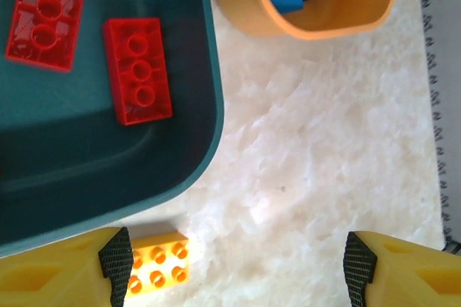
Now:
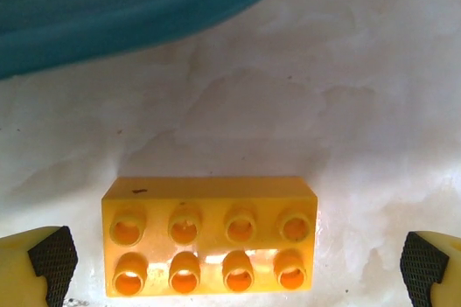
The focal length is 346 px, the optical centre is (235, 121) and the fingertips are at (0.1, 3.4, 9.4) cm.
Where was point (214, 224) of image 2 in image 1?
[147, 258]
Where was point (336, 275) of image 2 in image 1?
[195, 277]
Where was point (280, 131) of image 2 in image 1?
[169, 211]
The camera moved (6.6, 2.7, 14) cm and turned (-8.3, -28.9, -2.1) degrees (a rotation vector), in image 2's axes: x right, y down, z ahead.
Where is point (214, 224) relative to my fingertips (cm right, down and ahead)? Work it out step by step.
Match in image 1: (147, 258)
Lens distortion: small
Without the rotation = (147, 258) rotated by (8.3, 28.9, 2.1) degrees = (322, 202)
Shift in x = 322 − 214 = 108 px
Pixels from centre = 322 − 235 = 87 px
Depth = (focal length × move right − pixels from centre × move ahead) / shift = (346 × 6.6 − 87 × 14) / 108 = (2283.6 − 1218) / 108 = 1065.6 / 108 = 9.9 cm
Right of the camera = (x − centre x) × depth / focal length = (214 − 235) × 9.9 / 346 = -0.6 cm
Down from the camera = (y − centre y) × depth / focal length = (224 − 121) × 9.9 / 346 = 2.9 cm
From the fingertips = (right, down, depth) − fingertips = (-0.6, 2.9, 9.9) − (0.1, 3.4, 9.4) = (-0.7, -0.5, 0.5) cm
Between the fingers? maybe
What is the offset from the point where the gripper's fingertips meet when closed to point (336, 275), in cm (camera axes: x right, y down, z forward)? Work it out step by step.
Match in image 1: (195, 277)
Lens distortion: small
Without the rotation = (195, 277) rotated by (8.3, 28.9, 2.1) degrees = (369, 229)
Shift in y = 229 − 275 = -46 px
Pixels from centre = 229 − 121 = 108 px
Depth = (focal length × move down − pixels from centre × move ahead) / shift = (346 × 2.7 − 108 × 14) / (-46) = (934.2 − 1512) / (-46) = -577.8 / (-46) = 12.6 cm
Right of the camera = (x − centre x) × depth / focal length = (336 − 235) × 12.6 / 346 = 3.7 cm
Down from the camera = (y − centre y) × depth / focal length = (275 − 121) × 12.6 / 346 = 5.6 cm
From the fingertips = (right, down, depth) − fingertips = (3.7, 5.6, 12.6) − (0.1, 3.4, 9.4) = (3.6, 2.2, 3.2) cm
Between the fingers? no
